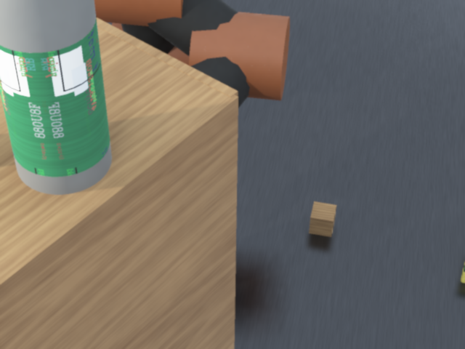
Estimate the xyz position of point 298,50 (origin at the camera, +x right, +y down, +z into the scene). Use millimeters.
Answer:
(108, -201, 1525)

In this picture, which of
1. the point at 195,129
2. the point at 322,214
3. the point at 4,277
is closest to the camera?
the point at 4,277

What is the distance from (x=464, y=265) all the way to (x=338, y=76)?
0.42 meters

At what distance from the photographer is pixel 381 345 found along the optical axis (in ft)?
3.66

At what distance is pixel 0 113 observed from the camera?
613 mm

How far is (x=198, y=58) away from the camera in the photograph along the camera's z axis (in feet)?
3.60

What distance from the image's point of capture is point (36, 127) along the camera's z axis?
524mm

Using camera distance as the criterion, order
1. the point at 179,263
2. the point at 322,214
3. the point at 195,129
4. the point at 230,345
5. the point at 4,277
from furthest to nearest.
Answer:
the point at 322,214 > the point at 230,345 > the point at 179,263 > the point at 195,129 > the point at 4,277

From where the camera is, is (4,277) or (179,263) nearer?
(4,277)

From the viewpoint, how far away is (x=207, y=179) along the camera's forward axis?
2.119 feet

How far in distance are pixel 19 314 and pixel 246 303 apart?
2.097 feet

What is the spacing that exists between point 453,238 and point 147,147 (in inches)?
29.09

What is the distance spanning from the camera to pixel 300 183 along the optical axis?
1308mm

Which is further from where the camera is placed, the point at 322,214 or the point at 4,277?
the point at 322,214

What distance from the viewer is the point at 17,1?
0.47m

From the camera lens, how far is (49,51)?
0.49 m

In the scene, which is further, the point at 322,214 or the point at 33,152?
the point at 322,214

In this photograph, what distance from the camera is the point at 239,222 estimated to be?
4.117 ft

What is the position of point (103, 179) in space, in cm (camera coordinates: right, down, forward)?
(-7.8, 0.3, 57.0)

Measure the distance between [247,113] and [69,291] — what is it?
866 millimetres

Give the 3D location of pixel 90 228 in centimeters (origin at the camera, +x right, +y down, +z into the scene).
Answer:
(-8.4, 3.2, 55.7)

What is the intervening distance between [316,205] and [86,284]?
0.69 metres

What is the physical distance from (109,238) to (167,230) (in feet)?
0.21
